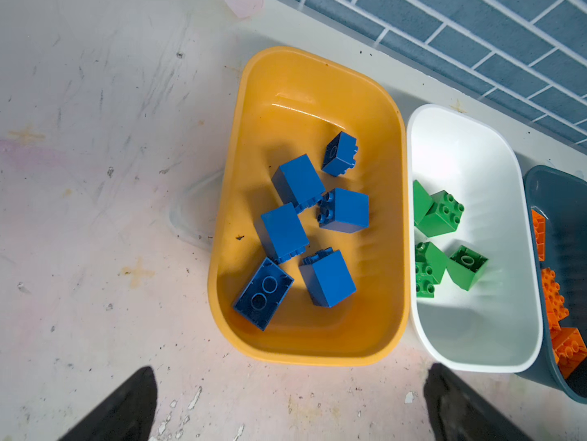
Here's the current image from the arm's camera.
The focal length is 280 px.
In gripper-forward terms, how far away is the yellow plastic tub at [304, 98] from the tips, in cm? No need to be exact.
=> 26 centimeters
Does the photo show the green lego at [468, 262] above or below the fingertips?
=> above
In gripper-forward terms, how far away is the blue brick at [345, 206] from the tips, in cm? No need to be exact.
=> 18 centimeters
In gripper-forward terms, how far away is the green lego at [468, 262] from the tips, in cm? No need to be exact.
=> 20 centimeters
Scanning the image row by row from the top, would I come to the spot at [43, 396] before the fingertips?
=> no
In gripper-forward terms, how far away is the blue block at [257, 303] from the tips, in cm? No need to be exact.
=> 12 centimeters
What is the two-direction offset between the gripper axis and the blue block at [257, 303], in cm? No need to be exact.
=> left: 3 centimeters, down: 8 centimeters
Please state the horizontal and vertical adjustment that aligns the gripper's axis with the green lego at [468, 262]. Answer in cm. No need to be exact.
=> right: 21 centimeters, down: 10 centimeters
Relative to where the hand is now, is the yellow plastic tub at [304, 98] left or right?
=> right
